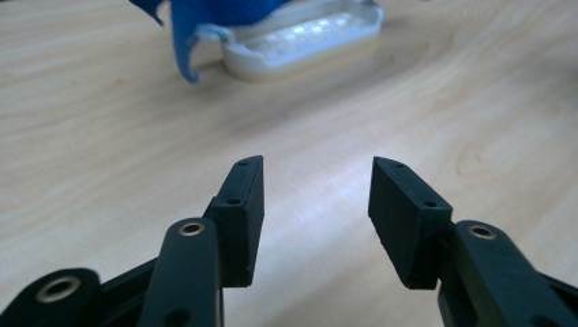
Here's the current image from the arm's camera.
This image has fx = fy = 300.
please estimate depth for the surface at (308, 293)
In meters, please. 0.139 m
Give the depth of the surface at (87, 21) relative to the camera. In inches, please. 12.6 in
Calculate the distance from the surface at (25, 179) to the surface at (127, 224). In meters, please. 0.078 m
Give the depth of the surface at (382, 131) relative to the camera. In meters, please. 0.213 m
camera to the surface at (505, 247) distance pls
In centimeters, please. 6.1 cm
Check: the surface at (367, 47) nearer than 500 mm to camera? yep
